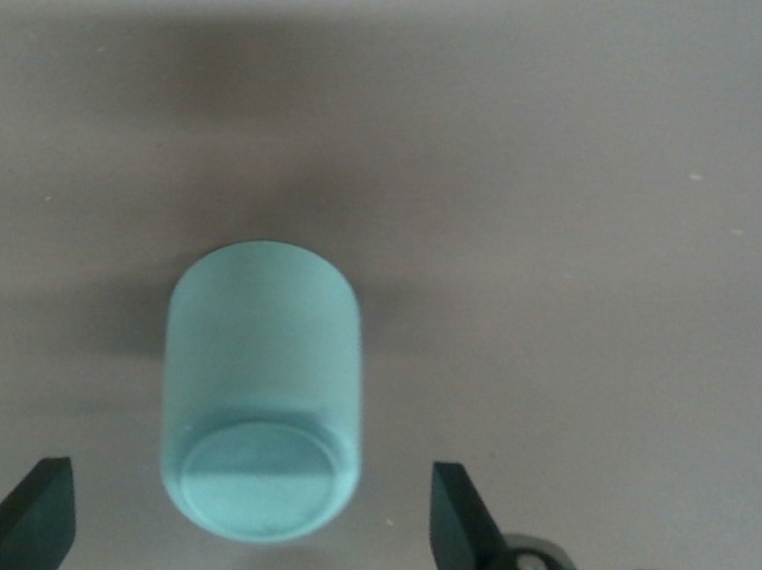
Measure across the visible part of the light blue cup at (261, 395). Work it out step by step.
Physical size: about 10.2 cm
Edges: (261, 242), (261, 540)
Apparent size = 540 - 242 = 298 px
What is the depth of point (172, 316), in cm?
22.3
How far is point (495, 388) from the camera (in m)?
0.263
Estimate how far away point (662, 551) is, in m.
0.313
